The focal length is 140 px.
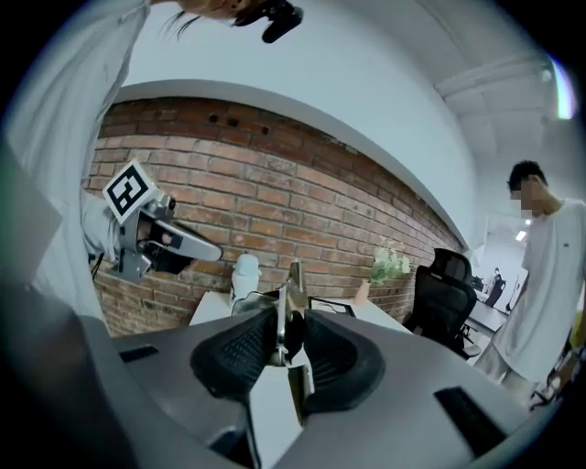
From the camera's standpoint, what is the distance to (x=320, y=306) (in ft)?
1.726

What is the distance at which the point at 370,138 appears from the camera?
1.277ft

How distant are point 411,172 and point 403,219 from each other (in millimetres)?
307

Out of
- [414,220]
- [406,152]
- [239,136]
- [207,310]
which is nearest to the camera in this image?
[207,310]

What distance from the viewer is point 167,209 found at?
0.174m

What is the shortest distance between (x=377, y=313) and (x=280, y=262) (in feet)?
1.687

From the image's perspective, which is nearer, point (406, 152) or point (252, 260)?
point (252, 260)

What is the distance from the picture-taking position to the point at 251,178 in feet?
1.434

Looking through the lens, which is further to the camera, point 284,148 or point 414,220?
point 414,220

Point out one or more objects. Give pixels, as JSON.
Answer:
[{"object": "metal clip", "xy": [291, 291]}]

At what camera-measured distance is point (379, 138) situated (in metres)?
0.399

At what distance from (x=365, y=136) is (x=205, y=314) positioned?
0.775 m

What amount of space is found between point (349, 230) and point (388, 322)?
44.7 cm

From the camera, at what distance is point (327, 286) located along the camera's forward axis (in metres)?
0.605

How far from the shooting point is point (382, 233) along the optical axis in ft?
2.148

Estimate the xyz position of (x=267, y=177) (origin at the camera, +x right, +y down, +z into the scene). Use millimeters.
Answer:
(-88, -210, 452)

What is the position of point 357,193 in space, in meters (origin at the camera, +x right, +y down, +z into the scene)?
(0.287, -0.196, 0.569)

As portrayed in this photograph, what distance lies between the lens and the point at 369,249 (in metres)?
0.644
